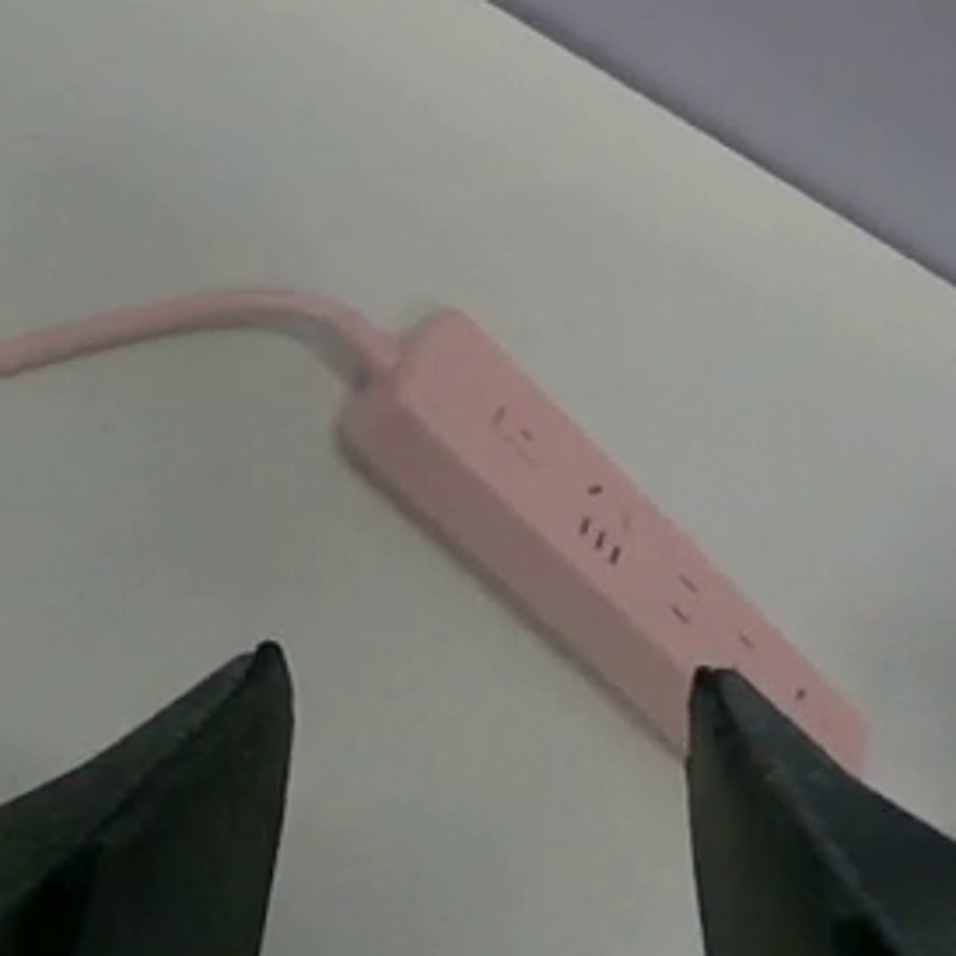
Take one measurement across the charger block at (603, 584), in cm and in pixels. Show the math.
Physical span ≈ 5.0 cm
Endpoints: (554, 639), (664, 517)
Apparent span = √((664 − 554)² + (639 − 517)²) = 164 px
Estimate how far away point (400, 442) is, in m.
0.36
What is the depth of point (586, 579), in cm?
38.6
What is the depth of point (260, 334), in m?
0.37
